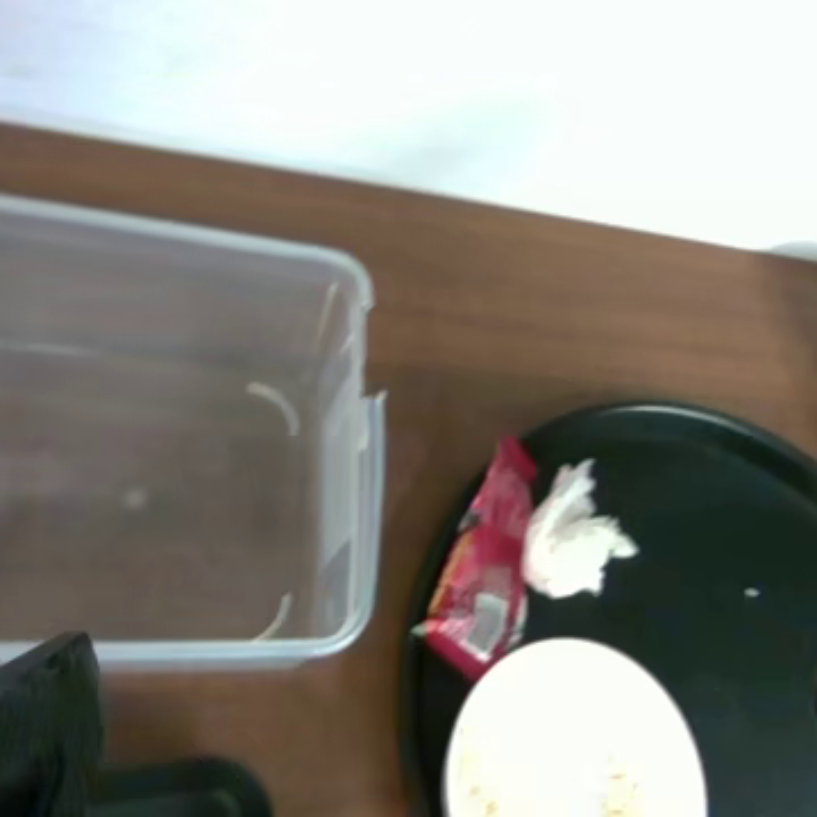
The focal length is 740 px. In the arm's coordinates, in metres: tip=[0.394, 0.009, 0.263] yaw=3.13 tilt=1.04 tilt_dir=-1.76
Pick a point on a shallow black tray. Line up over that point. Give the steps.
Shallow black tray: pixel (772, 563)
Spot straight below the gripper: (276, 807)
Offset right in the picture ≈ 0.285 m
Offset up in the picture ≈ 0.141 m
Picture right, in the arm's axes = (cos(yaw), sin(yaw)) = (cos(3.13), sin(3.13)) = (-1.000, 0.012)
Picture up, in the arm's axes = (-sin(yaw), cos(yaw)) = (-0.012, -1.000)
Move = offset right × picture right + offset up × picture up = 0.285 × (-1.000, 0.012) + 0.141 × (-0.012, -1.000) = (-0.287, -0.138) m
Goal = tip + move = (0.394, 0.009) + (-0.287, -0.138) = (0.107, -0.129) m
Distance to move = √((-0.287)² + (-0.138)²) = 0.318 m
Lined up before moving (within 0.02 m)? 0.318 ≥ 0.02, so no
